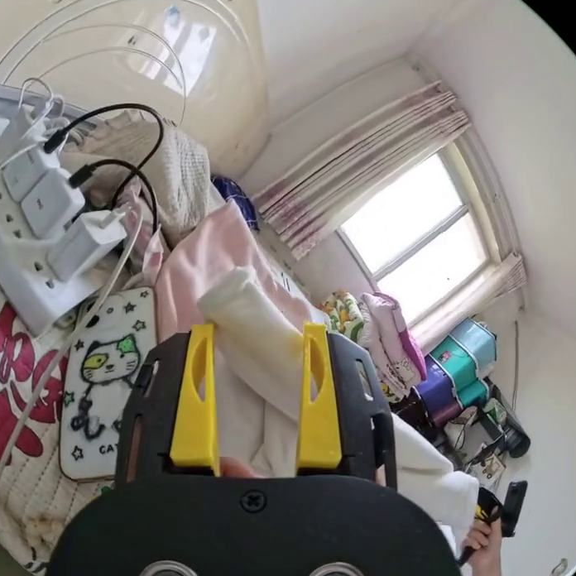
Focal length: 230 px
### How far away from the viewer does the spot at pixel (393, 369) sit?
2.23 metres

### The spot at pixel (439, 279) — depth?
3.40 metres

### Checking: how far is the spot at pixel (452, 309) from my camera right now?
3.23 metres

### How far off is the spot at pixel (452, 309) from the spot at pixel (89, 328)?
4.16 metres

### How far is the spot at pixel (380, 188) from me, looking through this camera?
2.60 metres

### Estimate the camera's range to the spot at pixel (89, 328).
0.24 metres

